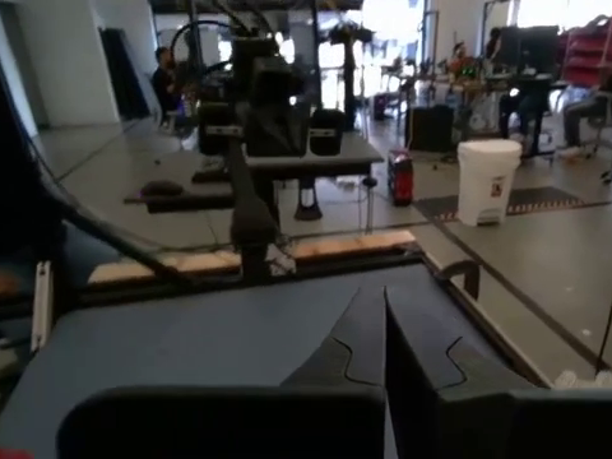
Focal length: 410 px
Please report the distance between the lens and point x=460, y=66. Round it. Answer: 465 centimetres
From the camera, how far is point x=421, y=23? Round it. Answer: 474 centimetres
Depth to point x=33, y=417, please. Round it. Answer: 59 centimetres
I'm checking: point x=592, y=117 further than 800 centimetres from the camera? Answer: no
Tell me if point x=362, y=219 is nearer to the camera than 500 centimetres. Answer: yes
